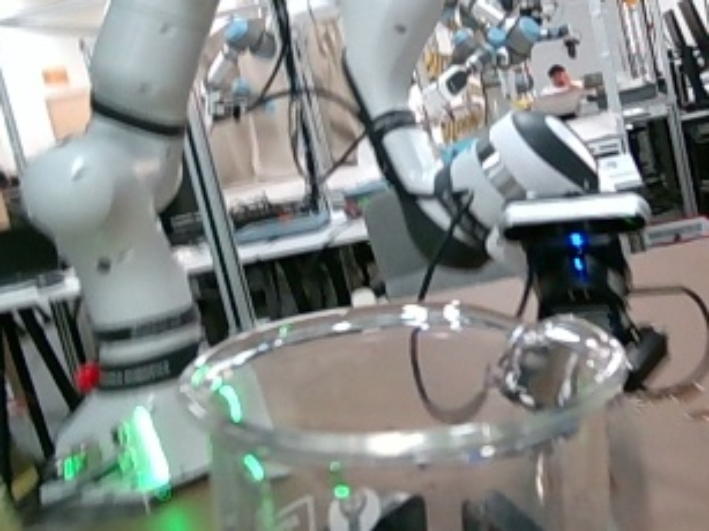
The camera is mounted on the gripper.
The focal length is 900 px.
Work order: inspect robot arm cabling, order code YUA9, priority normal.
Operator: What's the distance from my viewpoint to the cup at pixel (426, 488)? [m]
Robot: approximately 0.096 m
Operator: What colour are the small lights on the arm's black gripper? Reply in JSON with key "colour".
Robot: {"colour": "blue"}
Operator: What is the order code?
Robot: YUA9
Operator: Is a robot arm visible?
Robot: Yes, it is.
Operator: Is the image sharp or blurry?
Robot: Somewhat blurry
